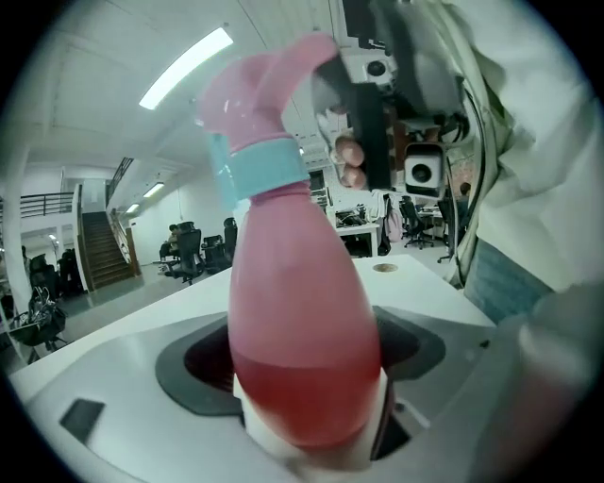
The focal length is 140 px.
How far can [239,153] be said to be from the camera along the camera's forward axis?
53mm

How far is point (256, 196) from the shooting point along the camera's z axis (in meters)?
0.062

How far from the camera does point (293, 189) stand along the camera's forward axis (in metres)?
0.063

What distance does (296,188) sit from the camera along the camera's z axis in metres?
0.063

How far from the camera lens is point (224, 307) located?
0.905 feet
